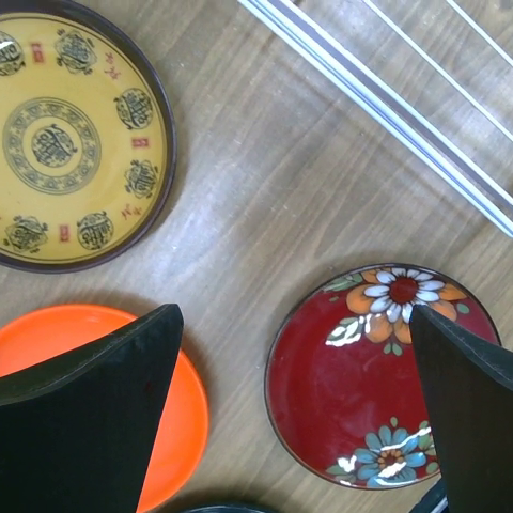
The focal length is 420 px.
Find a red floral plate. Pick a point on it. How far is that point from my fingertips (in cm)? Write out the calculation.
Where the fingertips would meet: at (294, 314), depth ~ 14.9 cm
Red floral plate: at (346, 408), depth ~ 28.7 cm
Forward = object depth - fingertip depth = 28.7 - 14.9 = 13.8 cm
Right of the fingertips ~ 3.0 cm
Down from the fingertips ~ 8.3 cm
Straight-line distance = sqrt(forward**2 + right**2 + down**2) = sqrt(13.8**2 + 3.0**2 + 8.3**2) = 16.4 cm
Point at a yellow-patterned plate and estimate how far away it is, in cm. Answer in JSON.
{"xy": [71, 125], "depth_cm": 24.2}
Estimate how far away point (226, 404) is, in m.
0.288
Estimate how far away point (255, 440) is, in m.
0.295
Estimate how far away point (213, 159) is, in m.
0.257
